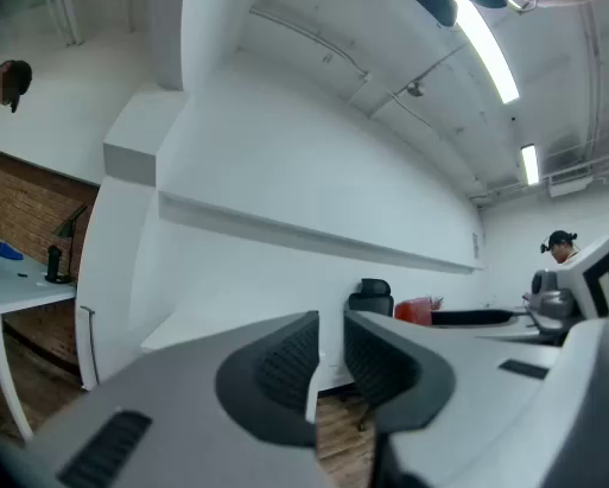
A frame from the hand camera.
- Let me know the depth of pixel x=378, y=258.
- 1728 millimeters
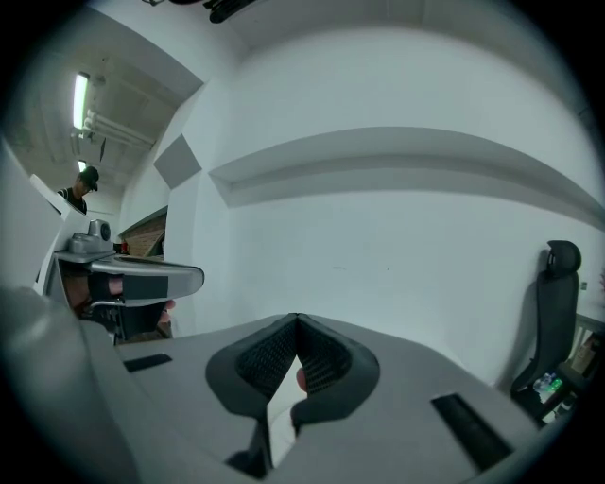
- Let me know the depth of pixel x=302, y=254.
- 550 millimeters
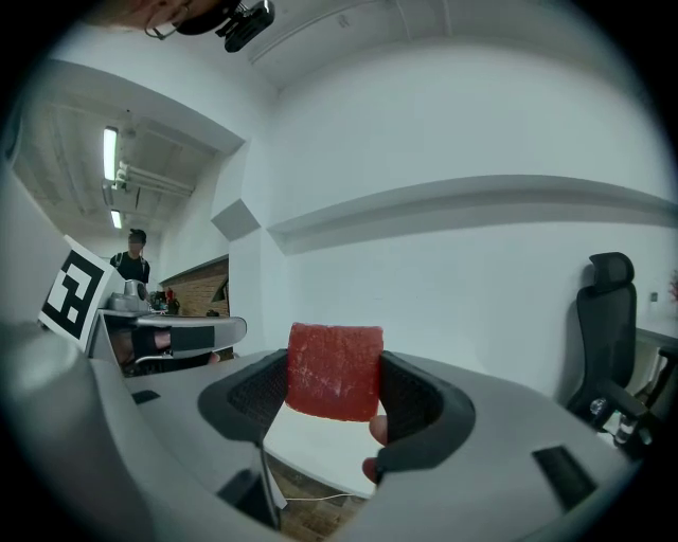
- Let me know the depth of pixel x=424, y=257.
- 641 millimeters
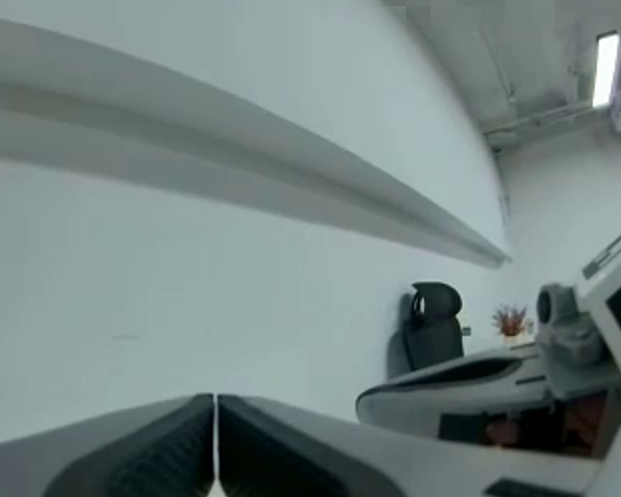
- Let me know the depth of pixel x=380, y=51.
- 1216 millimeters
